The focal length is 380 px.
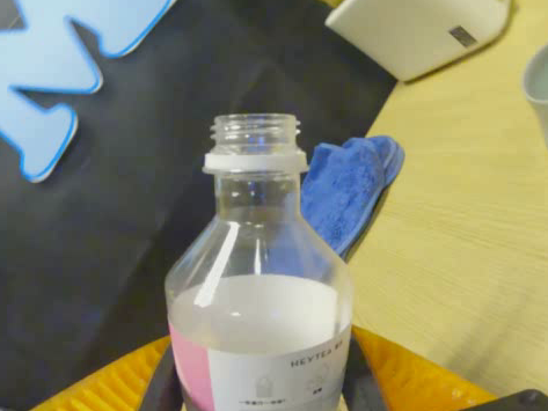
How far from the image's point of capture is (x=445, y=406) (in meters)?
0.084

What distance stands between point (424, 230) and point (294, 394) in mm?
228

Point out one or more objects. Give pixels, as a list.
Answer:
- water bottle (258, 292)

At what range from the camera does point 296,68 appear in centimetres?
46.7

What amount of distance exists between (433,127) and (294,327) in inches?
13.56

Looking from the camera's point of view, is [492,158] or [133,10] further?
[133,10]

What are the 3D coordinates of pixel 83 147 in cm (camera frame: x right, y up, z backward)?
(-24.1, 8.0, -42.0)

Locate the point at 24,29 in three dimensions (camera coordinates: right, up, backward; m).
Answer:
(-0.344, 0.270, -0.372)

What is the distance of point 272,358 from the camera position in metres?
0.099

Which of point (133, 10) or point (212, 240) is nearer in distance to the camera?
point (212, 240)

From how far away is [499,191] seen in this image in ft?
0.770

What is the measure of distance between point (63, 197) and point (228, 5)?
369 millimetres

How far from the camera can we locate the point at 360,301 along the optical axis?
314 millimetres

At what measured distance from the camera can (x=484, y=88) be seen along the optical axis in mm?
311

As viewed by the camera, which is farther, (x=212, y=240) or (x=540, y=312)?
(x=540, y=312)

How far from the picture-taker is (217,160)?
108mm

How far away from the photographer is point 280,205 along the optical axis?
0.112m
